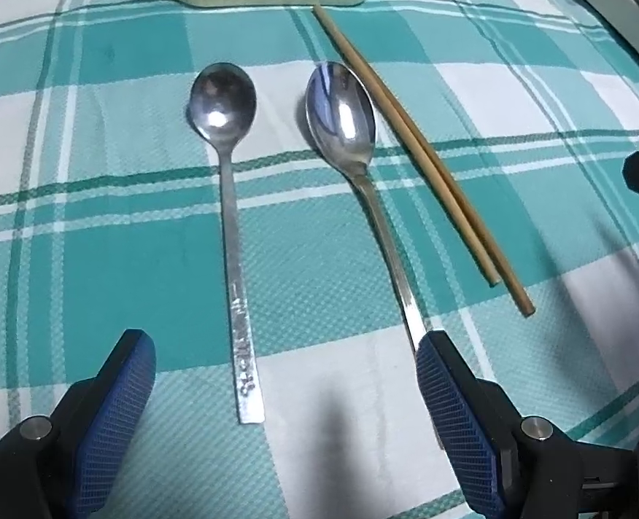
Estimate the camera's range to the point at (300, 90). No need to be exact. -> Around 252 millimetres
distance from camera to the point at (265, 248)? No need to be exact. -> Around 198 millimetres
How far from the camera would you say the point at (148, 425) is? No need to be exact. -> Around 151 millimetres
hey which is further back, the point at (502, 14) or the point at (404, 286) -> The point at (502, 14)
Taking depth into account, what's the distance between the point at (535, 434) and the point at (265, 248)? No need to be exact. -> Around 144 millimetres
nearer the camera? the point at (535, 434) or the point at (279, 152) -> The point at (535, 434)
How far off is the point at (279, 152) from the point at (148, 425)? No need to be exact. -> Around 145 millimetres
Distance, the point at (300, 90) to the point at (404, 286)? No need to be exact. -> Around 132 millimetres
